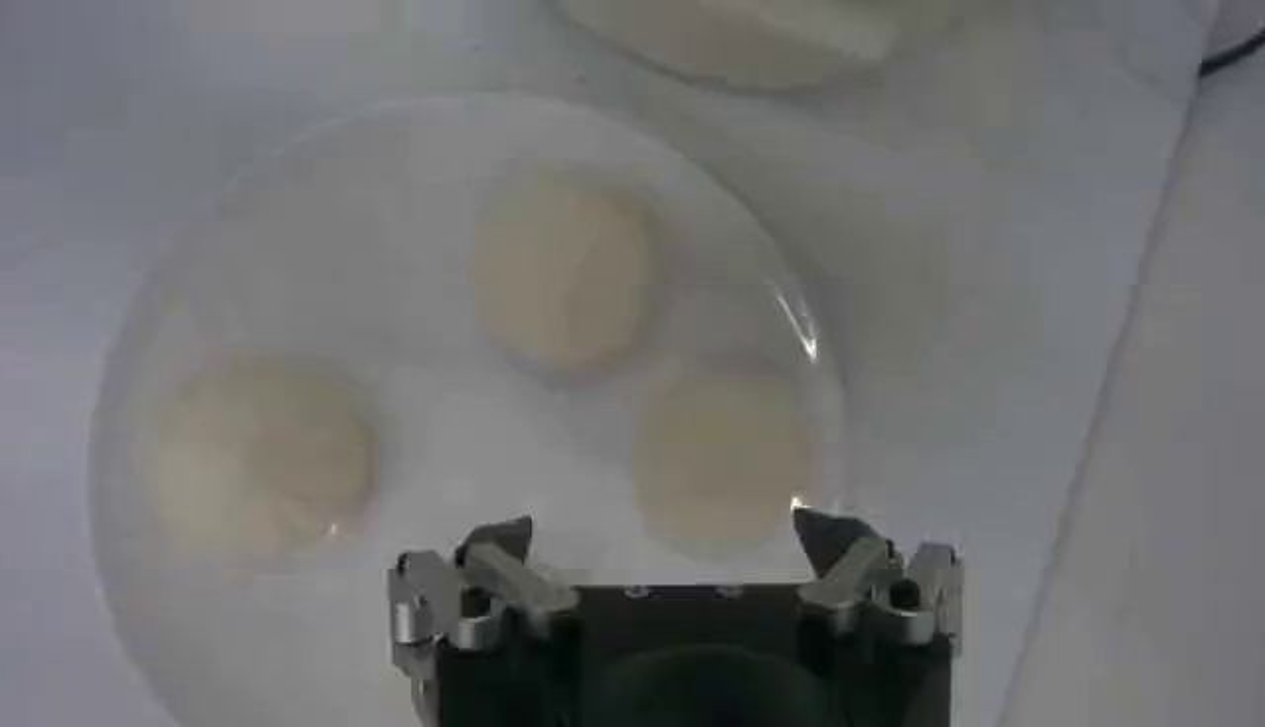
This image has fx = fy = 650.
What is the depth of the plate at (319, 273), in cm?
26.8
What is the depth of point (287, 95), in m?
0.274
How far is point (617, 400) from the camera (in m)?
0.297
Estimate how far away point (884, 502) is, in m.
0.324
